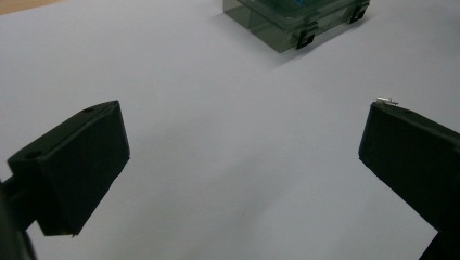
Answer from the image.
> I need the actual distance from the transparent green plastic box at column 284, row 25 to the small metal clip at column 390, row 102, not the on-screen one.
14 centimetres.
